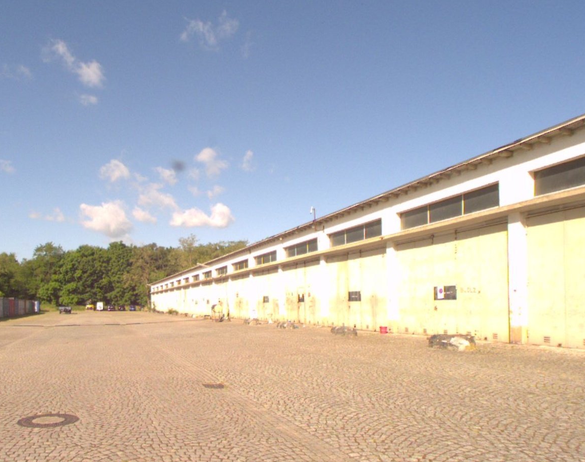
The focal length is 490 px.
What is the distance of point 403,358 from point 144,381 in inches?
259

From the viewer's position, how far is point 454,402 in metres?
7.58

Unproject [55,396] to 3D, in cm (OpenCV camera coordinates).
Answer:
(-384, 262, 706)

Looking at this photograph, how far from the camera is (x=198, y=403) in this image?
7108 mm

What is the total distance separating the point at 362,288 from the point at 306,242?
6465 millimetres

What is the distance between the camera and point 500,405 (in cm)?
743

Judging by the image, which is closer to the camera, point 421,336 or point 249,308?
point 421,336

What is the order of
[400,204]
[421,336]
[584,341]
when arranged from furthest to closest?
[400,204] → [421,336] → [584,341]

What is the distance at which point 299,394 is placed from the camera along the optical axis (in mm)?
8143

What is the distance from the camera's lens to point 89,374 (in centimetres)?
954

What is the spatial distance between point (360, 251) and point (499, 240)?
7878mm

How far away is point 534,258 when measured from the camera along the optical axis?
15658 mm

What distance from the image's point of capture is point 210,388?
29.1 feet

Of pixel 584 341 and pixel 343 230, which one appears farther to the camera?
pixel 343 230

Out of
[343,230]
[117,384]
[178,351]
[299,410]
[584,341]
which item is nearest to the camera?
[299,410]

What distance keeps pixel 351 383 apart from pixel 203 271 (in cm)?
4579

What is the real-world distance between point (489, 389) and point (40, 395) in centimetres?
726

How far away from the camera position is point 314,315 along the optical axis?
2790cm

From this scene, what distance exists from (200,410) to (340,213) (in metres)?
19.1

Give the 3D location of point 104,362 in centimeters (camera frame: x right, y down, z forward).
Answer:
(-490, 333, 1172)

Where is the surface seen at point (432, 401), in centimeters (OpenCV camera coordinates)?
(195, 250, 763)

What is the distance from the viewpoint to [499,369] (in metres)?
10.6

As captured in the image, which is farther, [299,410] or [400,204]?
[400,204]
